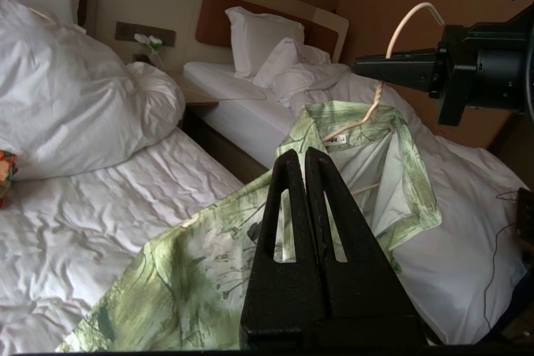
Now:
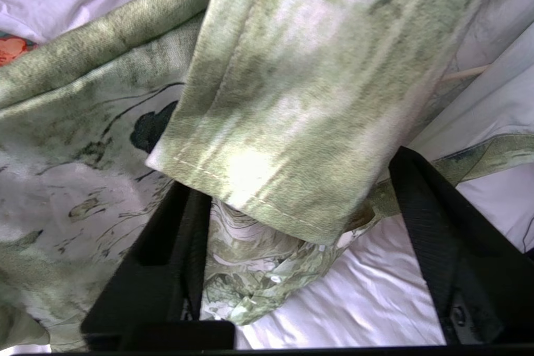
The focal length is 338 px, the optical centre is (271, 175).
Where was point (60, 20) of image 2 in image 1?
[40, 135]
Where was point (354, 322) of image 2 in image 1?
out of view
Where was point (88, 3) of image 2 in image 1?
[67, 122]
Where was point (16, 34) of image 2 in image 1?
out of view
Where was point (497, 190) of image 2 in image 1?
[448, 268]
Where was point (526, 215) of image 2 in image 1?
[479, 289]
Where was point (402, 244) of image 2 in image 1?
hidden
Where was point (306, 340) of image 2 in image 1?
out of view
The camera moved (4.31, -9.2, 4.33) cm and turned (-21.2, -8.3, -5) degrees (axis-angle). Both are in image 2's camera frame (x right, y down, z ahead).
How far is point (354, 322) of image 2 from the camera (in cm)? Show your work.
Same point in image 1: out of view, so can't triangulate
Estimated depth ≈ 61.7 cm
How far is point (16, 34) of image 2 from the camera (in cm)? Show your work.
Same point in image 1: out of view, so can't triangulate
Estimated depth ≈ 67.7 cm
